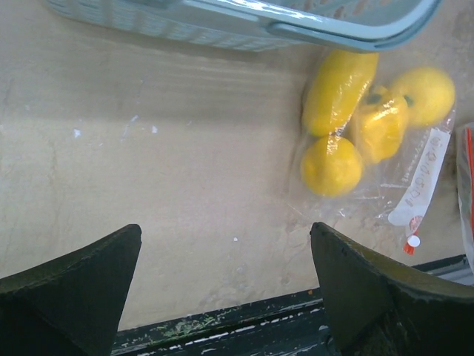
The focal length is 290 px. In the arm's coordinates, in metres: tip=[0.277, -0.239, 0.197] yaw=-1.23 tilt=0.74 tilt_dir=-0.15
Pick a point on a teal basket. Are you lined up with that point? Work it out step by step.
Teal basket: at (244, 25)
Where the gripper would land if it went straight down: (165, 173)
Error right in the picture ≈ 0.020 m
Error up in the picture ≈ 0.105 m
Picture right, in the arm's axes = (cos(yaw), sin(yaw)) = (cos(-1.23), sin(-1.23)) = (0.334, -0.942)
Picture up, in the arm's axes = (-sin(yaw), cos(yaw)) = (0.942, 0.334)
Move = error right · picture right + error up · picture up = 0.020 · (0.334, -0.942) + 0.105 · (0.942, 0.334) = (0.106, 0.016) m
Target = tip + move = (0.277, -0.239) + (0.106, 0.016) = (0.383, -0.223) m
Length of the move = √(0.106² + 0.016²) = 0.107 m
Lined up (within 0.02 m)? 0.107 ≥ 0.02, so no
